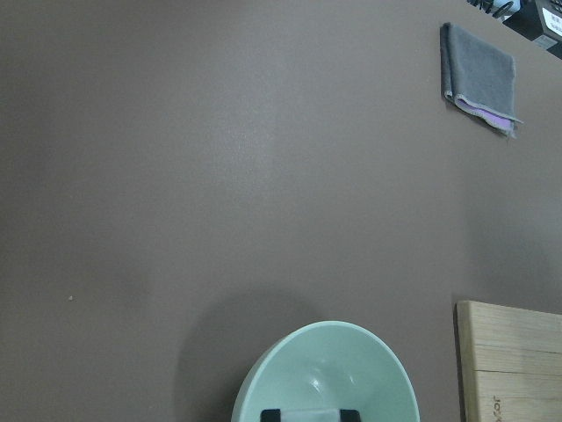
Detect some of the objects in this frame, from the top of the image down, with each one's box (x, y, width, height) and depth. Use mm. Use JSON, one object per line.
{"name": "black box", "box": [503, 0, 59, 58], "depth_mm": 760}
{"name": "gray folded cloth", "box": [441, 23, 80, 114], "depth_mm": 518}
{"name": "wooden cutting board", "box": [457, 301, 105, 121], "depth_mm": 396}
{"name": "light green bowl", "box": [231, 321, 189, 101], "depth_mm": 302}

